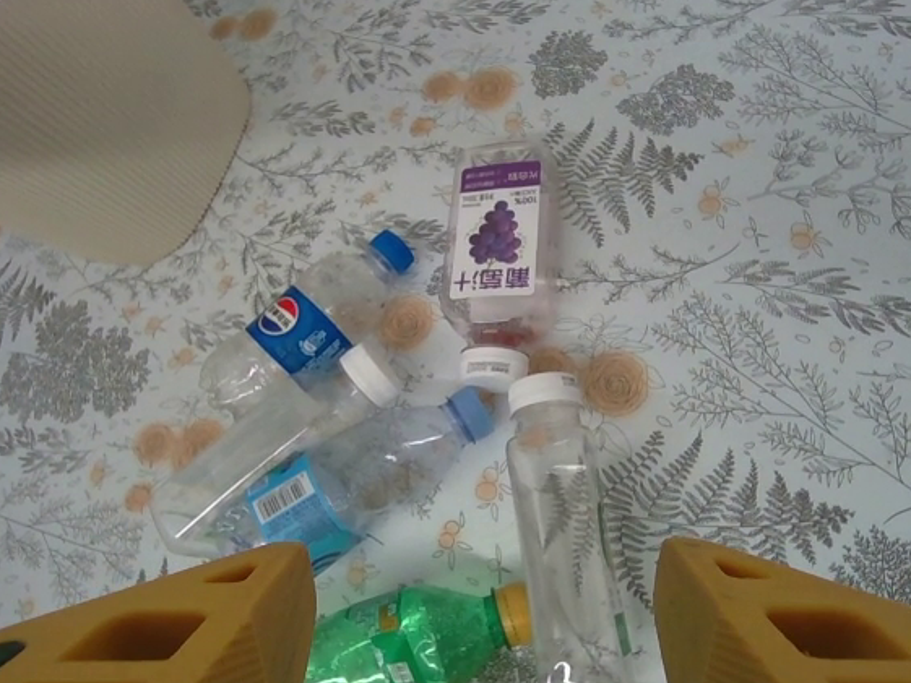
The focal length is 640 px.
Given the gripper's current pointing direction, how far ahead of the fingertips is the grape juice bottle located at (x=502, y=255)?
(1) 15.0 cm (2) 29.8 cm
(2)
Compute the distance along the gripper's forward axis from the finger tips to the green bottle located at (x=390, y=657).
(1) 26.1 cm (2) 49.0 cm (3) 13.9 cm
(3)
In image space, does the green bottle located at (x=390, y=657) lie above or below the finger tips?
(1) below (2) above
(1)
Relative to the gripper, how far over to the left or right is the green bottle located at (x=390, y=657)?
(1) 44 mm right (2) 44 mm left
(2)
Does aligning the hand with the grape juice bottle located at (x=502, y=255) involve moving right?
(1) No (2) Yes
(2)
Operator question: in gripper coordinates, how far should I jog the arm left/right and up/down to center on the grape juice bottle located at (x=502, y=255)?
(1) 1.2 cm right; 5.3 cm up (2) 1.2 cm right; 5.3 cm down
(2)
